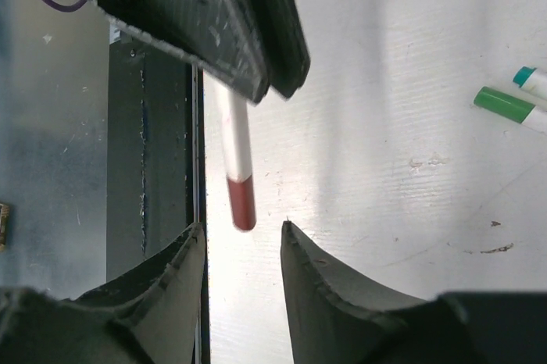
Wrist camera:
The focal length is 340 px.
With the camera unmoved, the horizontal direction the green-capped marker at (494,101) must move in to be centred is left.
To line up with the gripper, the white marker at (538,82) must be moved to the left in this image.
